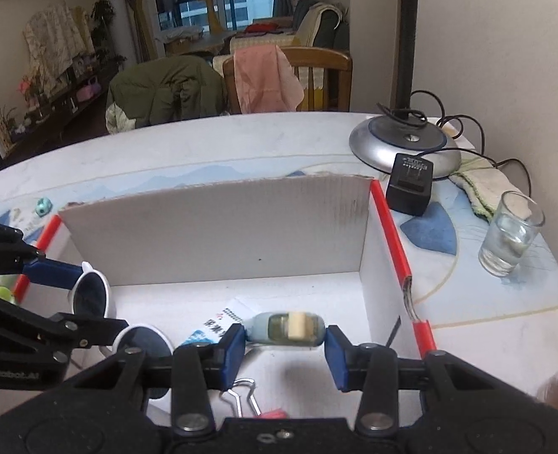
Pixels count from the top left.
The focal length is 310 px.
Using depth, how far is the pale blue correction-tape dispenser located at <286, 329> from the binder clip located at <242, 396>, in m?
0.129 m
Using depth, how far is the black adapter located at <411, 182> from the surface at <512, 281>, in m?
0.164 m
Using depth, how far is the surface at <361, 309> from the surface at <487, 309>, in m?
0.131 m
Using depth, how far is the surface at <89, 209> from the surface at <255, 36>, in m?
2.630 m
